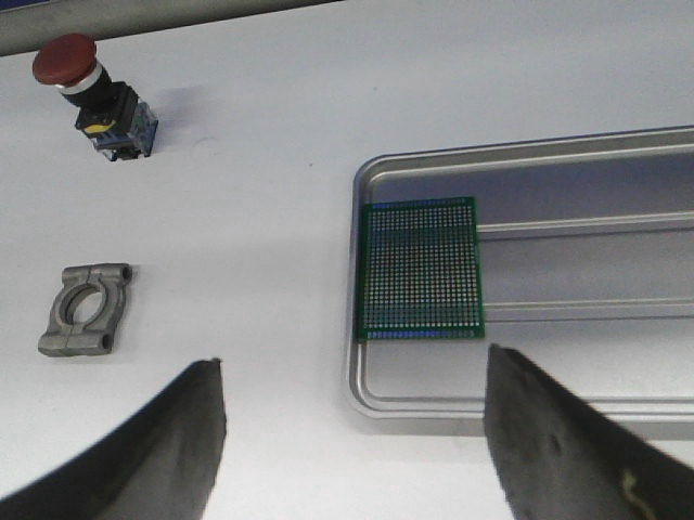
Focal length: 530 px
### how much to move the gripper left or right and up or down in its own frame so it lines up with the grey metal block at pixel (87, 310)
Go 14.9 centimeters left and 6.9 centimeters down.

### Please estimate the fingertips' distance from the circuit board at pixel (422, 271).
Close to 16.0 centimeters.

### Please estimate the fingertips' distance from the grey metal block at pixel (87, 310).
Close to 23.9 centimeters.

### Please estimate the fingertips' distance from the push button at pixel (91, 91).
Close to 27.8 centimeters.

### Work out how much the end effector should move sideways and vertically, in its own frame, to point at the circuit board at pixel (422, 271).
It's 3.6 centimeters right and 3.5 centimeters down.

